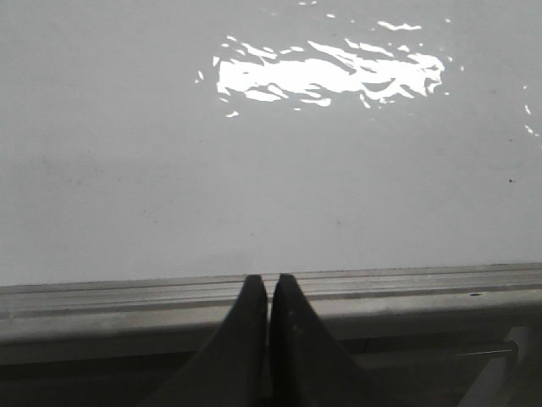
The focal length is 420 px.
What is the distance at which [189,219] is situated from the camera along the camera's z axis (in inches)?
6.69

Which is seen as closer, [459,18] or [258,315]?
[258,315]

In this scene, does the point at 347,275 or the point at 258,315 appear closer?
the point at 258,315

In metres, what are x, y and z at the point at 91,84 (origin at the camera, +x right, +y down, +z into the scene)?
(-0.075, -0.043, 0.176)

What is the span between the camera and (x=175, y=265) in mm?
165

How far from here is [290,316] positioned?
89 millimetres

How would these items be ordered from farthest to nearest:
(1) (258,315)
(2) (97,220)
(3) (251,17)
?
(3) (251,17) > (2) (97,220) > (1) (258,315)

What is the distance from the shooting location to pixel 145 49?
18.1cm

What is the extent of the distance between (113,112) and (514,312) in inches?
7.41

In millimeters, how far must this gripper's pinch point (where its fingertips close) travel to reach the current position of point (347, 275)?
64

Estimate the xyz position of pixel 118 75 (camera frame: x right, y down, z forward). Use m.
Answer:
(-0.064, -0.047, 0.178)

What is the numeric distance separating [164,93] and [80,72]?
0.036 m

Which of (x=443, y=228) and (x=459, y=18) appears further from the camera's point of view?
(x=459, y=18)

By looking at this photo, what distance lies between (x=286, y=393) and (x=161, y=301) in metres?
0.097

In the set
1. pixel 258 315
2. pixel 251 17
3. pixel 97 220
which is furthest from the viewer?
pixel 251 17

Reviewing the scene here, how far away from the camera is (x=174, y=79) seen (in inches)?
7.10

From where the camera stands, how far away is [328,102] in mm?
187

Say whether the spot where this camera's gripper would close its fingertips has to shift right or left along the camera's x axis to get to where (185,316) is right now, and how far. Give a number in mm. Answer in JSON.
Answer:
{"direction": "left", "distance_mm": 32}

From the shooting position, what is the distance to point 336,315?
16.7 cm

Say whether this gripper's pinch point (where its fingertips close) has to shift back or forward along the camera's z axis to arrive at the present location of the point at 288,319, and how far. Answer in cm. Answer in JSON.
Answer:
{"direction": "back", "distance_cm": 2.8}

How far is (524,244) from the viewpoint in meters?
0.186

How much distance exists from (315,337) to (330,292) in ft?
0.295

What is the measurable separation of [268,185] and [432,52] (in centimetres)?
10.1

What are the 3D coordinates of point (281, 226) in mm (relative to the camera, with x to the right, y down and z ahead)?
(4, 17, 173)

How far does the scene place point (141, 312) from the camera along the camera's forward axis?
15.8cm

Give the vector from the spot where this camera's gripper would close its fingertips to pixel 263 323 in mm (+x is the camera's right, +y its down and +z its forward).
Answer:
(-1, -5, -29)

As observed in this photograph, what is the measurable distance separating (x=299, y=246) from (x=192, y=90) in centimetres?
8.0
